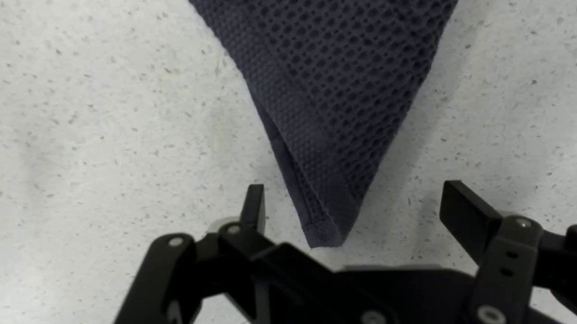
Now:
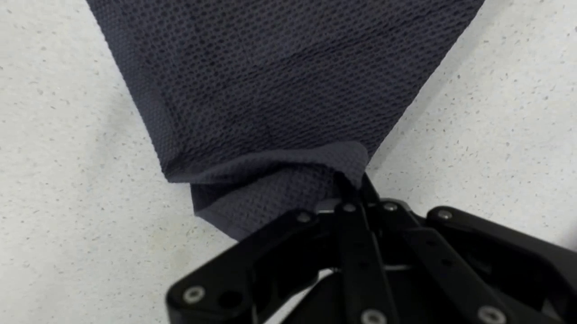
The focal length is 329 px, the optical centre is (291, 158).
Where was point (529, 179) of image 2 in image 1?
out of view
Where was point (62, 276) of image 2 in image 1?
[56, 203]
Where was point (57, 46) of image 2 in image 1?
out of view
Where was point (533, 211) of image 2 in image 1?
out of view
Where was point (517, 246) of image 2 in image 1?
on the gripper
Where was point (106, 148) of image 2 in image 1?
out of view
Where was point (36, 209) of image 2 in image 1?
out of view
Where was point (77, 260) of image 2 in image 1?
[63, 169]
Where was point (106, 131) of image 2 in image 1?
out of view
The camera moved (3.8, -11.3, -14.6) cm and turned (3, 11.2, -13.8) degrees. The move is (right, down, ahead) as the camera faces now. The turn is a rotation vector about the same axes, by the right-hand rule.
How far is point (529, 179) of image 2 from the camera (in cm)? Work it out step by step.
Same point in image 1: out of view, so can't triangulate
Depth by eye ≈ 30.3 cm
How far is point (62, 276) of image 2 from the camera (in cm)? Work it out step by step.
Same point in image 1: (56, 203)
Lens distortion: small
Corrected for the turn = (56, 203) rotated by (-3, -11.2, 13.8) degrees = (-67, 153)
Disparity in x = -67 - 62 = -129 px
Pixels from centre = -67 - 291 = -358 px
Depth = (focal length * move right - pixels from centre * move ahead) / disparity = (329 * 3.8 - (-358) * (-14.6)) / (-129) = (1250.2 - 5226.8) / (-129) = -3976.6 / (-129) = 30.8 cm
